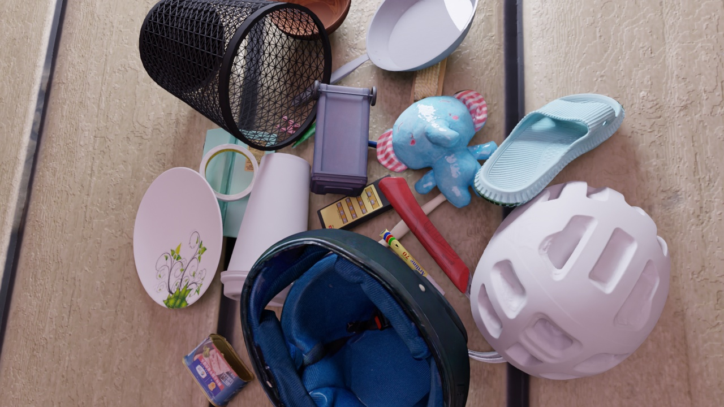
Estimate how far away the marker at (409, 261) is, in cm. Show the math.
Edges: (382, 230), (442, 294)
True size across the line of sight ≈ 13.0 cm
Apparent size = √((442 - 382)² + (294 - 230)²) = 88 px
Focal length ≈ 520 px
Depth = focal length · true size / apparent size = 520 · 13.0 / 88 = 76.8 cm
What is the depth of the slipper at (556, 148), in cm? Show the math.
Edges: (479, 195), (606, 96)
True size across the line of sight ≈ 22.5 cm
Apparent size = √((606 - 479)² + (195 - 96)²) = 161 px
Depth = focal length · true size / apparent size = 520 · 22.5 / 161 = 72.7 cm
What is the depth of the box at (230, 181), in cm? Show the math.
Edges: (221, 128), (236, 237)
True size across the line of sight ≈ 18.5 cm
Apparent size = √((236 - 221)² + (237 - 128)²) = 110 px
Depth = focal length · true size / apparent size = 520 · 18.5 / 110 = 87.5 cm
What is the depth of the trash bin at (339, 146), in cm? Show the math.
Edges: (347, 86), (337, 194)
True size across the line of sight ≈ 16.5 cm
Apparent size = √((347 - 337)² + (194 - 86)²) = 108 px
Depth = focal length · true size / apparent size = 520 · 16.5 / 108 = 79.4 cm
